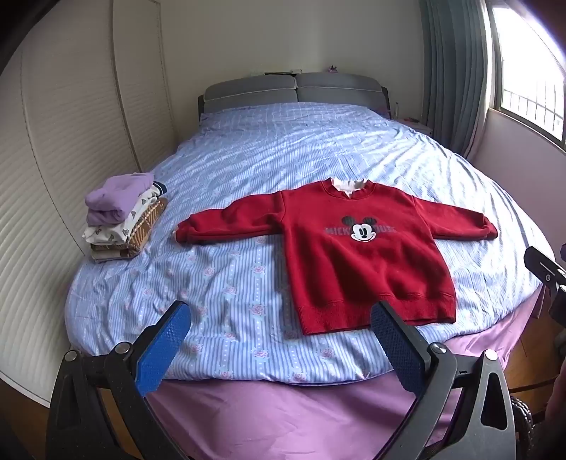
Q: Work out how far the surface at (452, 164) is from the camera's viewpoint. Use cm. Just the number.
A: 74.7
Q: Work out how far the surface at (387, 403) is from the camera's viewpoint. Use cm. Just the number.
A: 23.0
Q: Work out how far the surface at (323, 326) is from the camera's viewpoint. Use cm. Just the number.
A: 32.4
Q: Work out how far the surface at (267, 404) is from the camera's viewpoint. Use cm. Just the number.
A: 23.8
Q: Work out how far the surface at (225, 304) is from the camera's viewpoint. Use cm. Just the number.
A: 36.3
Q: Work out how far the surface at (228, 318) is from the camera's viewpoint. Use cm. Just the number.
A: 34.4
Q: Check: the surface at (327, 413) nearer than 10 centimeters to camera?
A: No.
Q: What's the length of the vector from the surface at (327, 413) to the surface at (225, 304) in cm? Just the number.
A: 25.0
